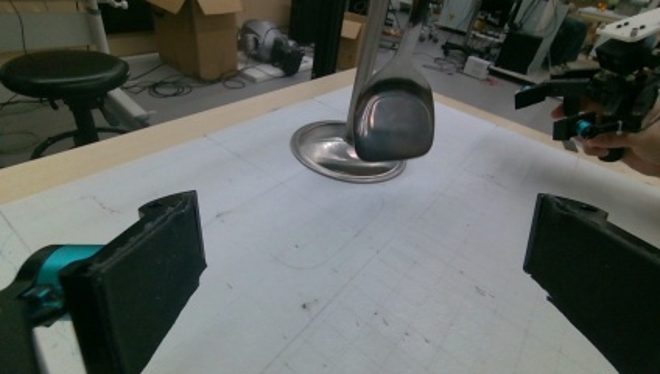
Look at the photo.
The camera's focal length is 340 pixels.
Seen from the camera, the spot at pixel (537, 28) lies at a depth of 312.4 cm.
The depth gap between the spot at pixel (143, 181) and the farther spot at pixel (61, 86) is 58.4 cm.
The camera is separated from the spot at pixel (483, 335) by 24.6 cm.
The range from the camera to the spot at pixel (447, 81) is 280.9 cm.
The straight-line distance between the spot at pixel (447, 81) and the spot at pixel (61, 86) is 262.5 cm.
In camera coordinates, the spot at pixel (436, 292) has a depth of 27.2 cm.
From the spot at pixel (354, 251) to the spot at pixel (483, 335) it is 11.6 cm.
